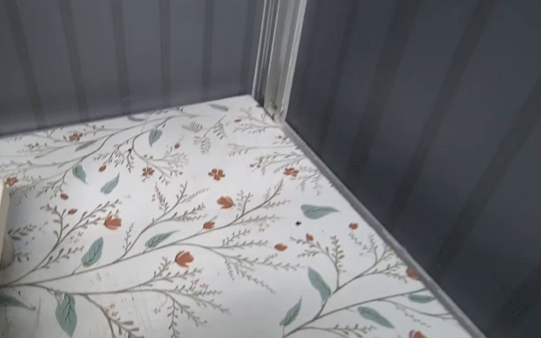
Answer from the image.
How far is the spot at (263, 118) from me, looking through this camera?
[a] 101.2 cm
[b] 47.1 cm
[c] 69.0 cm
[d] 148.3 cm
[b]

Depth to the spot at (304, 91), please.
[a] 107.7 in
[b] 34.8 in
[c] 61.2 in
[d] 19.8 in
[d]

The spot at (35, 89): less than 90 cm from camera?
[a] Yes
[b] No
[a]

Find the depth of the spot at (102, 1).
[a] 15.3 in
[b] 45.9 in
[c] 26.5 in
[a]

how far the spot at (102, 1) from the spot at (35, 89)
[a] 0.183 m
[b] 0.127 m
[b]

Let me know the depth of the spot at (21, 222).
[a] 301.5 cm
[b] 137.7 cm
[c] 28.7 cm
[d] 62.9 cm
[c]

